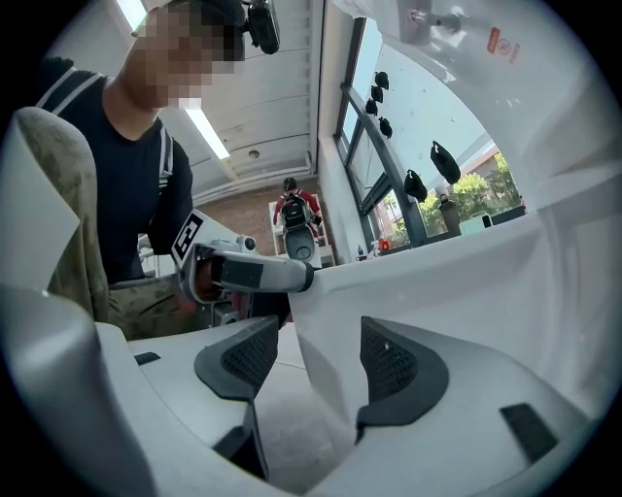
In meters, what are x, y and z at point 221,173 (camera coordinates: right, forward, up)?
(-2.211, 2.811, 1.718)

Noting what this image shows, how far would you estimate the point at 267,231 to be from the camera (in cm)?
310.8

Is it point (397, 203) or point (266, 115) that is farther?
point (266, 115)

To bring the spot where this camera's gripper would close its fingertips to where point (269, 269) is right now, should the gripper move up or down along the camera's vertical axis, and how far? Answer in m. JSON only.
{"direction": "up", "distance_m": 0.038}

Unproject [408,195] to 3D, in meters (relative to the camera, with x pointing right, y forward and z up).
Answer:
(0.711, 1.011, 0.411)

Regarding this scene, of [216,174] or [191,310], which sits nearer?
[191,310]

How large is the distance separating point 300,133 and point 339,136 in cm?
76.1

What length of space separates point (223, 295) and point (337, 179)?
2.293 m

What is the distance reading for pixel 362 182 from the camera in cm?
176.2

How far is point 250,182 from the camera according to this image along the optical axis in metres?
2.923

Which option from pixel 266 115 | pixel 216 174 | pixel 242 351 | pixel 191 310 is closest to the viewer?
pixel 242 351

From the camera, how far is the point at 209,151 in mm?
1939

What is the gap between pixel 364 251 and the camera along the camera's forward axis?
192.8cm

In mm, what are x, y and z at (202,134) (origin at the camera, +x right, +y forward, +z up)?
(-1697, 1516, 1681)

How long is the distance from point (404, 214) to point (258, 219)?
294.6 cm

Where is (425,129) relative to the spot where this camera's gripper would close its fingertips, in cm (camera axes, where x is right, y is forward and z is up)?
(70.7, 56.6, 82.7)

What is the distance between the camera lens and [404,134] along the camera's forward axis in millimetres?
863

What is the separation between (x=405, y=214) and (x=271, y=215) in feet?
8.735

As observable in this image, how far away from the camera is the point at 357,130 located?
1.453 meters

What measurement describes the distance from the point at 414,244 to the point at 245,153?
3300 mm

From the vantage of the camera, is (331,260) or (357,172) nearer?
(357,172)

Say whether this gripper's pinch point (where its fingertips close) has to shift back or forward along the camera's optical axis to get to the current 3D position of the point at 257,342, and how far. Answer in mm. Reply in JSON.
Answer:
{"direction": "back", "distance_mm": 39}

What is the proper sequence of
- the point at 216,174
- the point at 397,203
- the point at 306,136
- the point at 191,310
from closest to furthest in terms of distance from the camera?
the point at 191,310 → the point at 397,203 → the point at 306,136 → the point at 216,174

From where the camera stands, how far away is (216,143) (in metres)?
1.770

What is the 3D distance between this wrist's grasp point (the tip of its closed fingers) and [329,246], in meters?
2.446

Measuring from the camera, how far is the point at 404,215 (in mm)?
1037

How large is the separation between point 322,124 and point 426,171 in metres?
1.999
